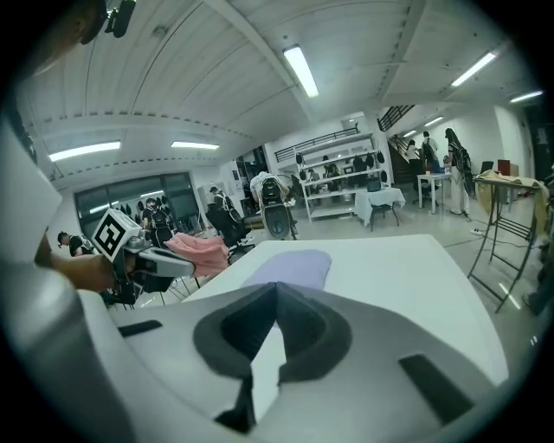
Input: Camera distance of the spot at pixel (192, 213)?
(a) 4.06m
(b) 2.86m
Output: a
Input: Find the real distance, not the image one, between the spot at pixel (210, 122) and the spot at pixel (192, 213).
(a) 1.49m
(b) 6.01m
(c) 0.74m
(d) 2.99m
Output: d
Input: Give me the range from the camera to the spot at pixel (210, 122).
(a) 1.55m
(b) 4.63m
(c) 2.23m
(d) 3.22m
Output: c
